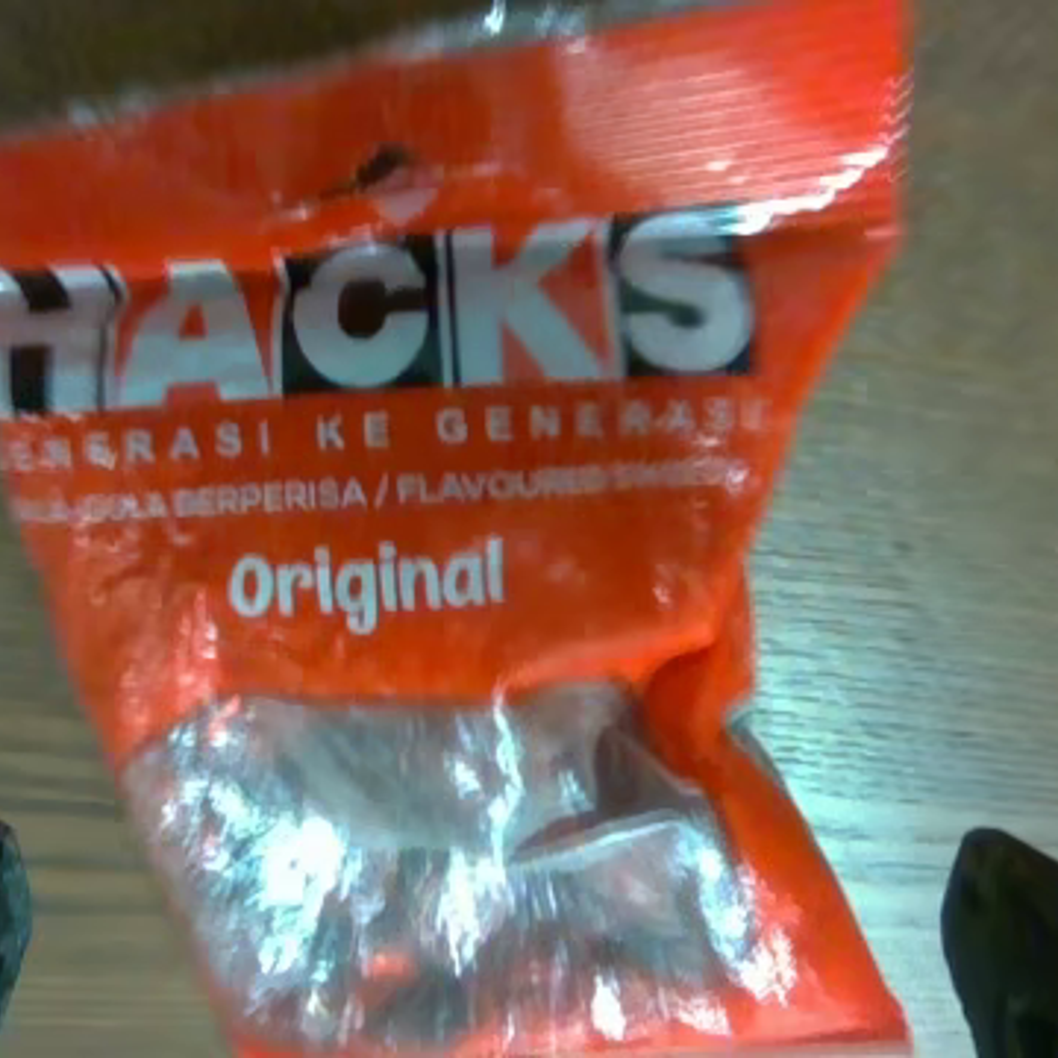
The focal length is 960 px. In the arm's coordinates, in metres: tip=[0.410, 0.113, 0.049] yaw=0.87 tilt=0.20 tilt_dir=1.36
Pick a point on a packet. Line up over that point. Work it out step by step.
Packet: at (383, 318)
Where the gripper would land: (445, 736)
Gap right in the picture: about -0.006 m
Gap up in the picture: about 0.050 m
Picture right, in the arm's axes = (cos(yaw), sin(yaw)) = (cos(0.87), sin(0.87)) = (0.645, 0.764)
Picture up, in the arm's axes = (-sin(yaw), cos(yaw)) = (-0.764, 0.645)
Move = gap right * picture right + gap up * picture up = -0.006 * (0.645, 0.764) + 0.050 * (-0.764, 0.645) = (-0.042, 0.028) m
Goal = tip + move = (0.410, 0.113) + (-0.042, 0.028) = (0.368, 0.141) m
Length of the move = sqrt((-0.042)^2 + 0.028^2) = 0.050 m
Lined up before the move (within 0.02 m)? 0.050 >= 0.02, so no
